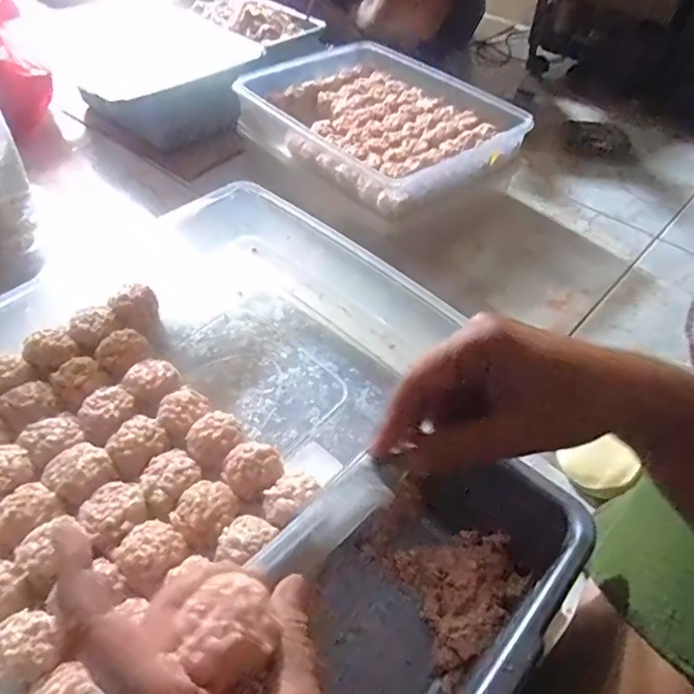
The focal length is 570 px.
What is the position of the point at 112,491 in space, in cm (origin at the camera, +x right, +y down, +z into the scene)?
(-15.0, 9.2, 36.5)

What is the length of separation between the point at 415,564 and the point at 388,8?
1.117 m

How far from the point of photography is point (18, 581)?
319 millimetres

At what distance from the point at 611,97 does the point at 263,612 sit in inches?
64.00

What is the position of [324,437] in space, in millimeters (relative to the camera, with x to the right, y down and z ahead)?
(-17, 67, 427)

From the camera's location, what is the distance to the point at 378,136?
0.828m

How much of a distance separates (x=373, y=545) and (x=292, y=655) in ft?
0.885

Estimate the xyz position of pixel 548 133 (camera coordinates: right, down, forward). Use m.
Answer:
(0.423, -0.449, 1.197)

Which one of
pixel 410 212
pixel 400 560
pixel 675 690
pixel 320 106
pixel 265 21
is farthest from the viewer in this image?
pixel 265 21

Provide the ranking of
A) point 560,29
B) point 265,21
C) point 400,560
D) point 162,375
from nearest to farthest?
1. point 162,375
2. point 400,560
3. point 265,21
4. point 560,29

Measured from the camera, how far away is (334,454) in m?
0.422

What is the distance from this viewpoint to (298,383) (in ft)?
1.488

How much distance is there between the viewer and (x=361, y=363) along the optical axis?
18.51 inches

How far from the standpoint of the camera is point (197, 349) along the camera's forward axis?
476mm

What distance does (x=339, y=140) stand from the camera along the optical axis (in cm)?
80.7

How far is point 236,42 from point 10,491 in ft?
2.832

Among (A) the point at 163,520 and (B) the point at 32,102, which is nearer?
(A) the point at 163,520

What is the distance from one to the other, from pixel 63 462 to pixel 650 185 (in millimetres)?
963

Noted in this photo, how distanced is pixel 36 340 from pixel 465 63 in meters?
1.167

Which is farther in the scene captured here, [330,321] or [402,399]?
[330,321]

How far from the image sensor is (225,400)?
44.6 centimetres

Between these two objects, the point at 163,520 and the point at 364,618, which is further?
the point at 364,618

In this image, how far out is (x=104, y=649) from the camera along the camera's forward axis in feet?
0.651
